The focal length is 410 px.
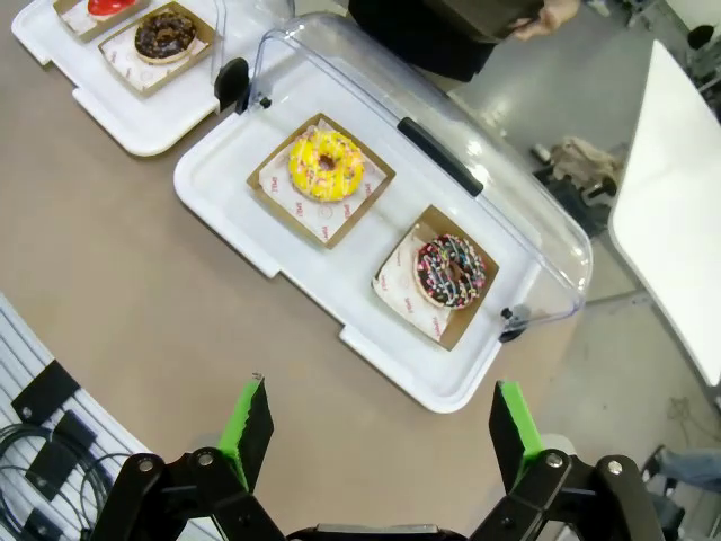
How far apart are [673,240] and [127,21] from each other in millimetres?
1229

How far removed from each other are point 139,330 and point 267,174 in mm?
239

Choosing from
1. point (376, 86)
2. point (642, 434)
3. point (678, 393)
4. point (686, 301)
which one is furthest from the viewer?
point (678, 393)

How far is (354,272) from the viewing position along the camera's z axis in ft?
1.636

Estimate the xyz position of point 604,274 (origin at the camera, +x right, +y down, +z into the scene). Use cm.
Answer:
(122.6, -3.1, 181.1)

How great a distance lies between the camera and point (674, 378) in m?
1.881

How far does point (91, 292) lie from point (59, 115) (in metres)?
0.264

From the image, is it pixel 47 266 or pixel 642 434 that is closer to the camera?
pixel 47 266

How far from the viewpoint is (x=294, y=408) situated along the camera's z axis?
451 mm

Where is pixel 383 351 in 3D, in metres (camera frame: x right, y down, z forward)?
(0.027, 0.085, 0.487)

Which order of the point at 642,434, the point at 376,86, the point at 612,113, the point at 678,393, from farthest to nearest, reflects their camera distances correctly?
the point at 612,113 → the point at 678,393 → the point at 642,434 → the point at 376,86

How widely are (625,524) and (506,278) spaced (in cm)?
52.5

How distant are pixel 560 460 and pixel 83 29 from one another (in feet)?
2.424

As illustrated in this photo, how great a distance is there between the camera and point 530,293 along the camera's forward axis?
1.874 ft

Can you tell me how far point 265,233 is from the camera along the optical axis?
1.546ft

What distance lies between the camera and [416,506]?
467 mm

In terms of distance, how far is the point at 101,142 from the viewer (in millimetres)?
436

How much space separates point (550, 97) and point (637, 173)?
1549mm

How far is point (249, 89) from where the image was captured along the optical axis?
0.436 m

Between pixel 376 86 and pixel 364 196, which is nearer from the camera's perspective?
pixel 376 86

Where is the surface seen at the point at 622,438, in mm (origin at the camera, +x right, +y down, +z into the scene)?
(1307, 792, 1643)

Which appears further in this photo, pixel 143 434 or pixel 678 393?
pixel 678 393

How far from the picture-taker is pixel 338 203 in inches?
20.01
